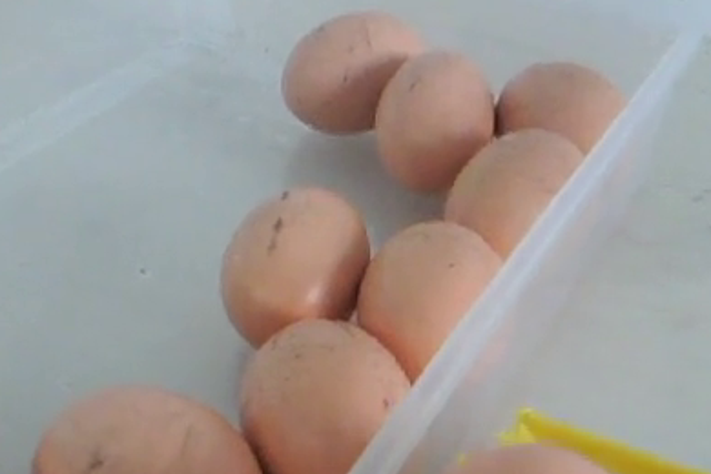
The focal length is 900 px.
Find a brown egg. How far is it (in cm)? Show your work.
Pixel: (299, 252)
Opposite edges: (221, 284), (367, 238)
Apparent size = sqrt((367 - 221)^2 + (284 - 238)^2) = 153 px
Real size: about 4.4 cm
Distance = focal length * real size / apparent size = 900 * 4.4 / 153 = 25.9 cm
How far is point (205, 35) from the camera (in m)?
0.451
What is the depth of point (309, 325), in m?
0.226
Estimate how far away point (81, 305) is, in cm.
29.5
